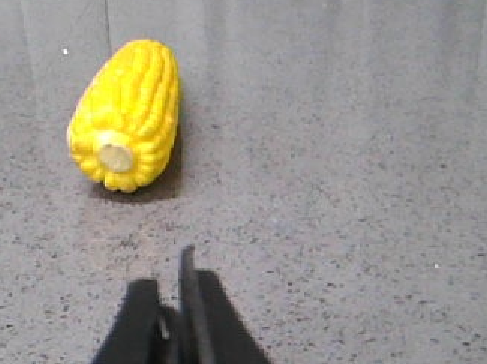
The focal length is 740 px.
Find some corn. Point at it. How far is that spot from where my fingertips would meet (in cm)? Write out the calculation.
Where the fingertips would meet: pixel (180, 333), depth ≈ 11.7 cm
Corn: pixel (122, 134), depth ≈ 34.0 cm
Forward = object depth - fingertip depth = 34.0 - 11.7 = 22.3 cm
Right of the fingertips ≈ -2.1 cm
Down from the fingertips ≈ -3.0 cm
Total distance = sqrt(forward^2 + right^2 + down^2) = sqrt(22.3^2 + (-2.1)^2 + (-3.0)^2) = 22.6 cm
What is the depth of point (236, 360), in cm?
8.6
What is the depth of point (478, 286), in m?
0.282
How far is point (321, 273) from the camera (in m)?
0.293
